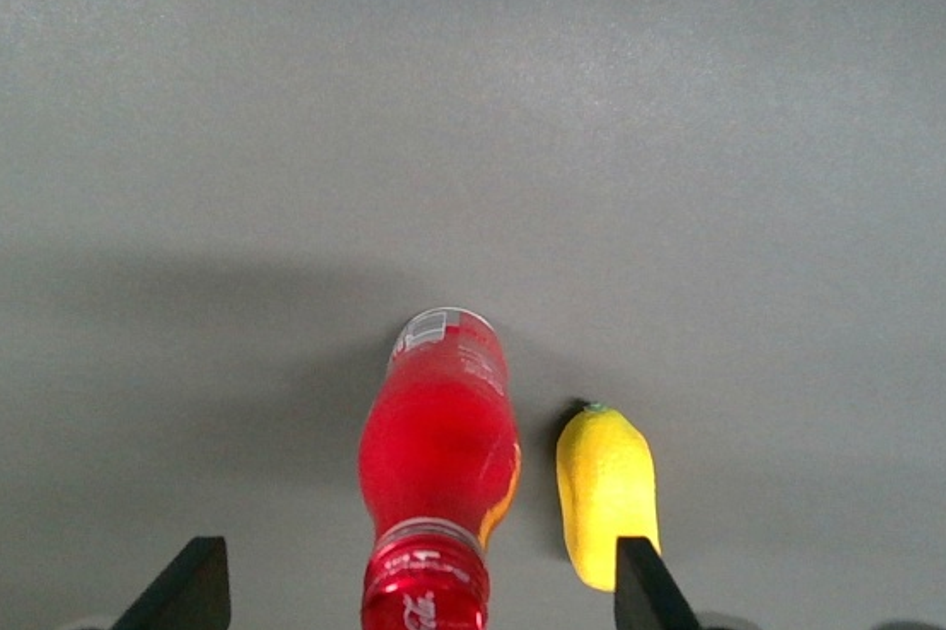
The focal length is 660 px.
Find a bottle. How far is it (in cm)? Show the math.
Location: (441, 441)
Opposite edges: (362, 492), (513, 492)
Size in the image = 513 - 362 = 151 px
Actual size ~ 4.1 cm
Distance = focal length * actual size / size in the image = 660 * 4.1 / 151 = 17.9 cm
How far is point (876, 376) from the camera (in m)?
0.31
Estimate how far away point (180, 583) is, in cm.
11.8
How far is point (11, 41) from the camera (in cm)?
26.9
